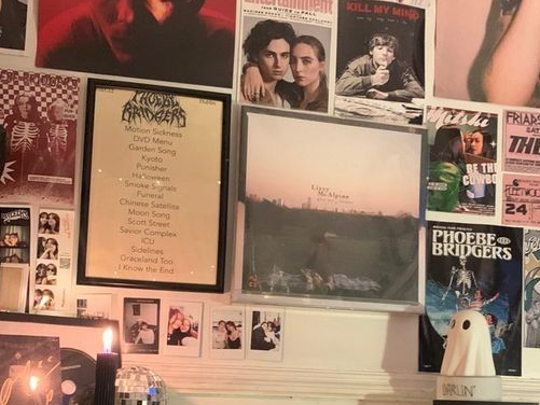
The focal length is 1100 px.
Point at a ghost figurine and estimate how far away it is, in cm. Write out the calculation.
Position in the image: (468, 347)
Endpoints: (467, 377), (469, 309)
Span in pixels = √((469 − 467)² + (377 − 309)²) = 68 px
Real span ≈ 9.1 cm
Distance = focal length × real span / span in pixels = 1100 × 9.1 / 68 = 147.2 cm
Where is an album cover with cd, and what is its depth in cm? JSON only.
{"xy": [15, 378], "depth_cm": 134.6}
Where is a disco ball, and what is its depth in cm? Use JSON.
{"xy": [139, 399], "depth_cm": 137.3}
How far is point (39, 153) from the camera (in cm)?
148.4
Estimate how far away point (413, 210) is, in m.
1.597
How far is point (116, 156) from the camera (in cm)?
150.4
